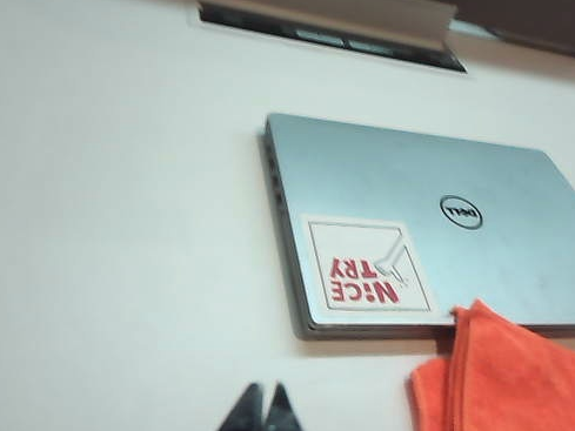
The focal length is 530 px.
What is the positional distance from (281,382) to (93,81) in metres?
0.319

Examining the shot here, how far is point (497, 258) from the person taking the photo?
17.04 inches

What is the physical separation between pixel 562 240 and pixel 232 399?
33.7 cm

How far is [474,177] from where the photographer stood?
1.678ft

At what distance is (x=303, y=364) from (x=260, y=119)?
260 mm

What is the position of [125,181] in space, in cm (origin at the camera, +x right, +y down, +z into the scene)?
(-12.1, -2.6, 40.6)

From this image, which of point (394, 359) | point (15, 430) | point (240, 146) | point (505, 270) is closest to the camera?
point (15, 430)

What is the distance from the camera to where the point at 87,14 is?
1.853ft

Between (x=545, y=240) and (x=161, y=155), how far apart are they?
341mm

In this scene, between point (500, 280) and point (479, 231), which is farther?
point (479, 231)

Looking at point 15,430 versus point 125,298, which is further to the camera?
point 125,298

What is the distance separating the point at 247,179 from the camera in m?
0.446

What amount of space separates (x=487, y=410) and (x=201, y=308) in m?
0.190

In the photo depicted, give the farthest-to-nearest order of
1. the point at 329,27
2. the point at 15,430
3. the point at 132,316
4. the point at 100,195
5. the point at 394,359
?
the point at 329,27, the point at 100,195, the point at 394,359, the point at 132,316, the point at 15,430

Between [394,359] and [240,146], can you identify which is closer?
[394,359]

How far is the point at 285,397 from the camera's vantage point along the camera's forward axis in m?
0.312

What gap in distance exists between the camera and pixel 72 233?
35.9cm

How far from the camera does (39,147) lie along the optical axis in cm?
40.8

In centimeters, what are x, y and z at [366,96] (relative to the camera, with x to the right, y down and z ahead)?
(9.1, -13.8, 60.9)

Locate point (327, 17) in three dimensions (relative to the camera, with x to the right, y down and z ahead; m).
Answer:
(0.057, -0.283, 0.746)

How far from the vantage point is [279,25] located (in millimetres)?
688

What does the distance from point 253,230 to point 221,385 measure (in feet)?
0.416

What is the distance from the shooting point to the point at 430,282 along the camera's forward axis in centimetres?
39.2
